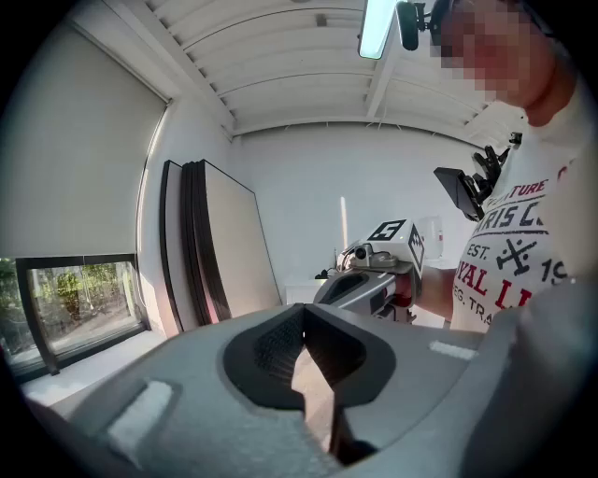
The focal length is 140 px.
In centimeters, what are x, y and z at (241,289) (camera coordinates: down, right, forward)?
(38.5, -42.7, 96.7)

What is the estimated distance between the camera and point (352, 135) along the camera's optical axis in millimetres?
1507

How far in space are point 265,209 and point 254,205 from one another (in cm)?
13.2

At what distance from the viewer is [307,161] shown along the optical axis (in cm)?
152.6

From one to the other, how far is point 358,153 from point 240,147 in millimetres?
1494

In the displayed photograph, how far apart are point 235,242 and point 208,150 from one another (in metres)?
1.035

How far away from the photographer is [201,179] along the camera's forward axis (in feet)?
2.685

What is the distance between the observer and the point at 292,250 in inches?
59.83

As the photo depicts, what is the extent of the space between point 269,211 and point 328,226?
67.1cm

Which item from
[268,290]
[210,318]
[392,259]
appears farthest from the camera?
[268,290]

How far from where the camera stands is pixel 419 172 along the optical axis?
1411mm

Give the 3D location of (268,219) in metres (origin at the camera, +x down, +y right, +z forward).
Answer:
(-0.203, -0.343, 1.546)

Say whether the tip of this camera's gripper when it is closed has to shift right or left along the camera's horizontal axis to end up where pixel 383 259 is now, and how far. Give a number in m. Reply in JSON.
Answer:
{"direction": "right", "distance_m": 0.100}

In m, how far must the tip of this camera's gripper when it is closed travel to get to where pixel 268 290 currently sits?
1.373

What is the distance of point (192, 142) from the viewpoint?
3.087ft

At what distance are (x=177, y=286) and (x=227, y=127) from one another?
1.810m

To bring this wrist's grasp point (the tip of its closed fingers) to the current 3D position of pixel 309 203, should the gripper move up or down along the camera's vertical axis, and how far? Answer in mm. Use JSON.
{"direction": "up", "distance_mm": 436}

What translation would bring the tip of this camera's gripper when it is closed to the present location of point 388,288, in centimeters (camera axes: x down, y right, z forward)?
(0.2, 9.1, 2.7)

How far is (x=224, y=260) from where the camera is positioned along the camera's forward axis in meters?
0.865

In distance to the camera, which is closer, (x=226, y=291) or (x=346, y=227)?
(x=226, y=291)

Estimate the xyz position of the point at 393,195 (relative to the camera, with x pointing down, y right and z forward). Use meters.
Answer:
(-0.499, 1.108, 1.441)

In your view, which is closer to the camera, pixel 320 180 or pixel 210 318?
pixel 210 318

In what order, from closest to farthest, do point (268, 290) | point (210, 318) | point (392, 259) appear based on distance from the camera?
point (392, 259), point (210, 318), point (268, 290)

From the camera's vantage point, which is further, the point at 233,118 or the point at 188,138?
the point at 233,118

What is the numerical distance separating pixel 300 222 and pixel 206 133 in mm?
1409

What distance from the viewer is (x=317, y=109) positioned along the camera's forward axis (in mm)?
1414

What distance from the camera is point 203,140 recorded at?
1.081m
